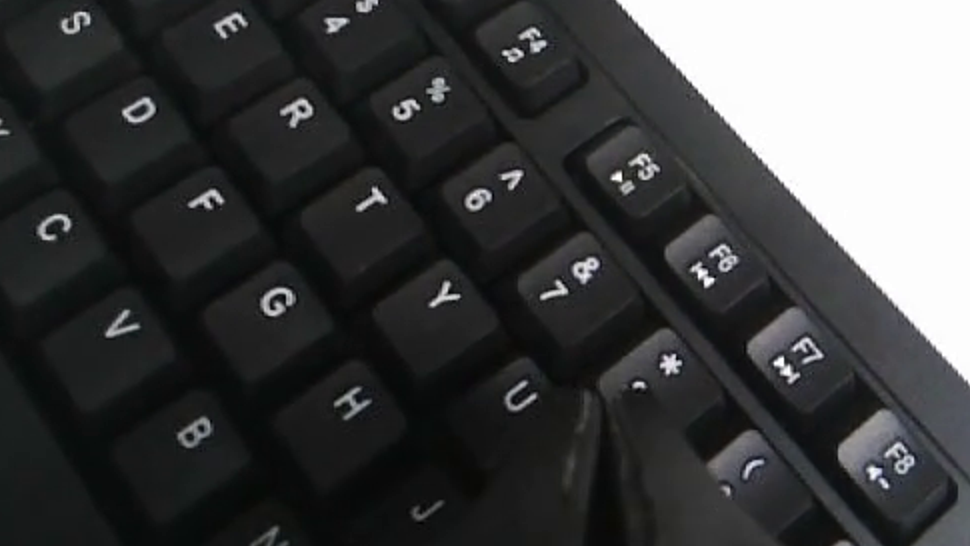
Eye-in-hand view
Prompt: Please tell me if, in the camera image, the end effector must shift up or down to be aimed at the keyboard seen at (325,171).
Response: Up

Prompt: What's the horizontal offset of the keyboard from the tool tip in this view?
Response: 4.1 centimeters left

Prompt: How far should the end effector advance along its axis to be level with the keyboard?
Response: ~4.5 centimeters

